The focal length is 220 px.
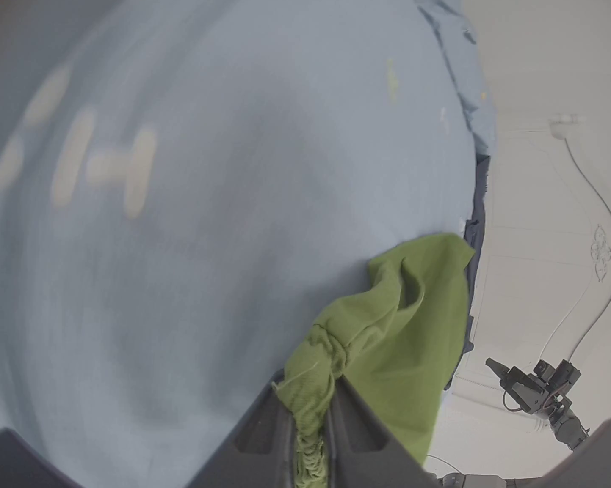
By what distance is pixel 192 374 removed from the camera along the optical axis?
7.3 centimetres

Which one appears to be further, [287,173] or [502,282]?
[502,282]

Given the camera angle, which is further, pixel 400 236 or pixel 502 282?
pixel 502 282

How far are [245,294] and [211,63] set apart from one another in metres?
0.093

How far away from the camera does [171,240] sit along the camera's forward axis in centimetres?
6.6

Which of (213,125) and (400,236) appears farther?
(400,236)

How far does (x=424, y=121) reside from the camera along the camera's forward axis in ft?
0.735

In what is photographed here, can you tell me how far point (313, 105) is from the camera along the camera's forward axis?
0.104 meters

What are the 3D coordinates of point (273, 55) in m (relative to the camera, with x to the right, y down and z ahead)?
(-0.015, -0.088, 0.084)

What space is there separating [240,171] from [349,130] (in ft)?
0.262

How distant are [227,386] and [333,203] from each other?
106mm

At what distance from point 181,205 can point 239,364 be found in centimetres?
7.1

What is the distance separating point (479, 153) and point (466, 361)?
2.646ft

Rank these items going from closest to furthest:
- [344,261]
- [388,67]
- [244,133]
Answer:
[244,133]
[344,261]
[388,67]

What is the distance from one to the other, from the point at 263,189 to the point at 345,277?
7.5 centimetres

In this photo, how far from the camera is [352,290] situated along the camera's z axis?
0.461ft

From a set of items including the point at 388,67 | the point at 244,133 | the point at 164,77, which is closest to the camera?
the point at 164,77

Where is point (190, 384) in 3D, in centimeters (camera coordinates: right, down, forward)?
(-4.7, 5.6, 7.2)

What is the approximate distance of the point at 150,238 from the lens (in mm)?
61

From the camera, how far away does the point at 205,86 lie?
0.066 m

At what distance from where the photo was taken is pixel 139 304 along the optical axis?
60 mm

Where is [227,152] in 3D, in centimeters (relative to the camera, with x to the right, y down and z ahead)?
(-2.9, -3.4, 7.6)

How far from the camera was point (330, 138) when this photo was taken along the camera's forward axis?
4.49 inches
